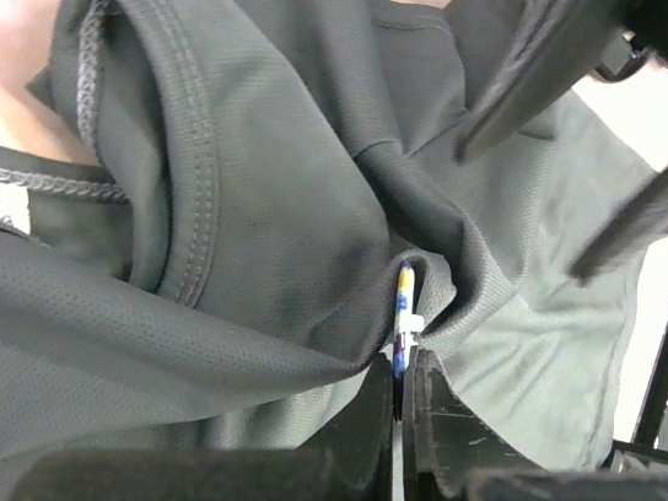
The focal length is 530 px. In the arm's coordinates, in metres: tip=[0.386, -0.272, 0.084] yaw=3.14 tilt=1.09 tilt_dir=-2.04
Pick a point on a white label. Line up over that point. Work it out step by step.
White label: pixel (0, 199)
Where the gripper would land: (295, 352)
Gap right in the image ≈ -0.090 m
Gap up in the image ≈ 0.043 m
Image right, in the arm's axes = (cos(yaw), sin(yaw)) = (cos(3.14), sin(3.14)) = (-1.000, 0.002)
Image up, in the arm's axes = (-sin(yaw), cos(yaw)) = (-0.002, -1.000)
Move = gap right × image right + gap up × image up = -0.090 × (-1.000, 0.002) + 0.043 × (-0.002, -1.000) = (0.090, -0.043) m
Goal = tip + move = (0.386, -0.272) + (0.090, -0.043) = (0.476, -0.315) m
Length of the move = √(0.090² + (-0.043)²) = 0.100 m
Lined up before moving (within 0.02 m)? 0.100 ≥ 0.02, so no
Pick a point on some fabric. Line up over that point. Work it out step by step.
Fabric: pixel (264, 111)
Where the gripper would land: (295, 352)
Gap right in the image ≈ -0.032 m
Gap up in the image ≈ 0.072 m
Image right, in the arm's axes = (cos(yaw), sin(yaw)) = (cos(3.14), sin(3.14)) = (-1.000, 0.002)
Image up, in the arm's axes = (-sin(yaw), cos(yaw)) = (-0.002, -1.000)
Move = gap right × image right + gap up × image up = -0.032 × (-1.000, 0.002) + 0.072 × (-0.002, -1.000) = (0.032, -0.072) m
Goal = tip + move = (0.386, -0.272) + (0.032, -0.072) = (0.418, -0.344) m
Length of the move = √(0.032² + (-0.072)²) = 0.079 m
Lined up before moving (within 0.02 m)? 0.079 ≥ 0.02, so no
